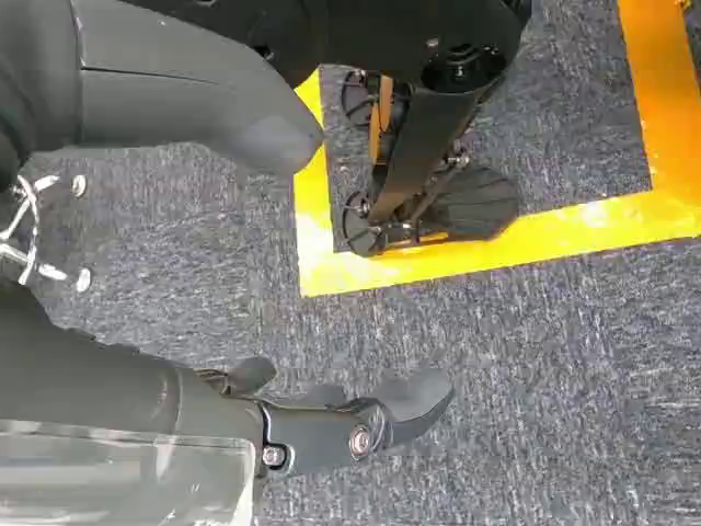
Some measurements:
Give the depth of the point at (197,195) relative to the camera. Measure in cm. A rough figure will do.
82 cm

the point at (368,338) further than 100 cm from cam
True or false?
false

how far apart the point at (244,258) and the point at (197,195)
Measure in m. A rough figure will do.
0.16 m

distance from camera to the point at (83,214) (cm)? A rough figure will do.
92 cm

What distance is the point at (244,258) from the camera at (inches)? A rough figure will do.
30 in

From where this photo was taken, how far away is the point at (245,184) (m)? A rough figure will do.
0.79 m

